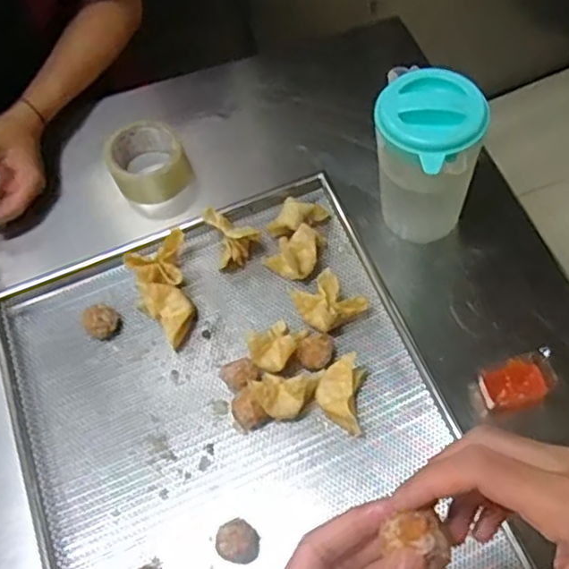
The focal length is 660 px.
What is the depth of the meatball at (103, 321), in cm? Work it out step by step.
Edges: (80, 321), (121, 321)
Actual size ≈ 4.6 cm
Size in the image = 121 − 80 = 41 px
Depth = focal length × actual size / size in the image = 660 × 4.6 / 41 = 74.0 cm
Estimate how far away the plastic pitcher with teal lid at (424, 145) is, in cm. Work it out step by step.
Edges: (428, 67), (428, 243)
Actual size ≈ 20.1 cm
Size in the image = 243 − 67 = 176 px
Depth = focal length × actual size / size in the image = 660 × 20.1 / 176 = 75.4 cm
